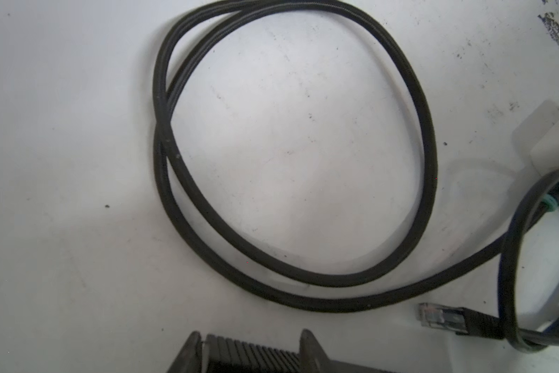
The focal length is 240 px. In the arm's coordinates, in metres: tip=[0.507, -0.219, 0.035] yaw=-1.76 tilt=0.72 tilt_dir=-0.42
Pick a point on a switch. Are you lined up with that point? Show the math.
Switch: pixel (249, 365)
Where the gripper would land if lowered vertically: (238, 329)
Gap right in the image ≈ -0.001 m
Gap up in the image ≈ -0.005 m
Image right, in the arm's axes = (cos(yaw), sin(yaw)) = (cos(-1.76), sin(-1.76)) = (-0.188, -0.982)
Image up, in the arm's axes = (-sin(yaw), cos(yaw)) = (0.982, -0.188)
Move = gap right × image right + gap up × image up = -0.001 × (-0.188, -0.982) + (-0.005) × (0.982, -0.188) = (-0.005, 0.002) m
Target = tip + move = (0.507, -0.219) + (-0.005, 0.002) = (0.502, -0.217) m
Distance to move = √((-0.005)² + 0.002²) = 0.005 m
Lined up (within 0.02 m)? 0.005 < 0.02, so yes
